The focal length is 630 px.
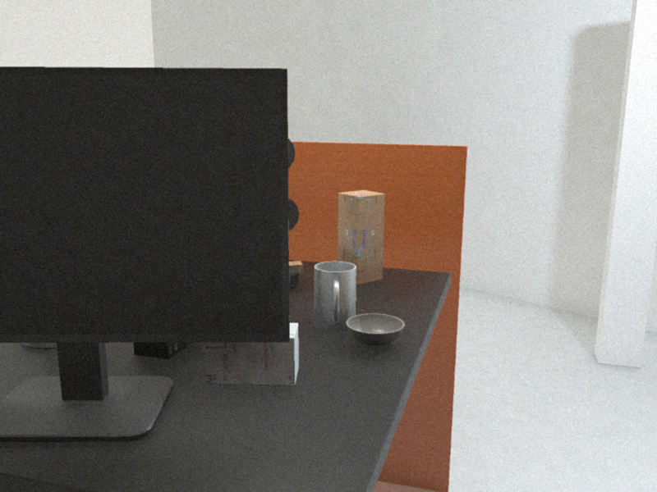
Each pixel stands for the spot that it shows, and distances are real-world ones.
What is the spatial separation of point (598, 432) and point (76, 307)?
6.358 ft

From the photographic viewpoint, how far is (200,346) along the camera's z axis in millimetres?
1057

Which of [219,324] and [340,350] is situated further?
[340,350]

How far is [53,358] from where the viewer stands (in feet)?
3.33

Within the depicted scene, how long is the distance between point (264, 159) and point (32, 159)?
28.2 centimetres

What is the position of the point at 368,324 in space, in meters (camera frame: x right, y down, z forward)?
(0.071, 0.140, 1.133)

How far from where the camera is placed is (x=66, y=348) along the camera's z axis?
0.84 m

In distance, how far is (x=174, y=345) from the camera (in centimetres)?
102.5

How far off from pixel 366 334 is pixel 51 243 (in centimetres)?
50.5

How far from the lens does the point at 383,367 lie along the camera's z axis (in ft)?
3.24

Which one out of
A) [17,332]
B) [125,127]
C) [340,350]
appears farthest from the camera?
[340,350]

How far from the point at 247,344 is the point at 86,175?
0.32 m

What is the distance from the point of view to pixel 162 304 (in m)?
0.81

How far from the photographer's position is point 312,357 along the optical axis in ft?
3.37

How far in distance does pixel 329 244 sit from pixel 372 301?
485 millimetres

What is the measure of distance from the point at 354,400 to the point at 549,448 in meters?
1.46

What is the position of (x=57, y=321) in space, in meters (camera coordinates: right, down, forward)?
(-0.351, 0.097, 0.817)

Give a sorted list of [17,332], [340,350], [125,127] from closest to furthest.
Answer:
[125,127]
[17,332]
[340,350]

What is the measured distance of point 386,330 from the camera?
112.1cm

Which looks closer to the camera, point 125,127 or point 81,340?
point 125,127

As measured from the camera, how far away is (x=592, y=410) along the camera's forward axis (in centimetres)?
233.5

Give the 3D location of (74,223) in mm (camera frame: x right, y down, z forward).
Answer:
(-317, -28, 789)
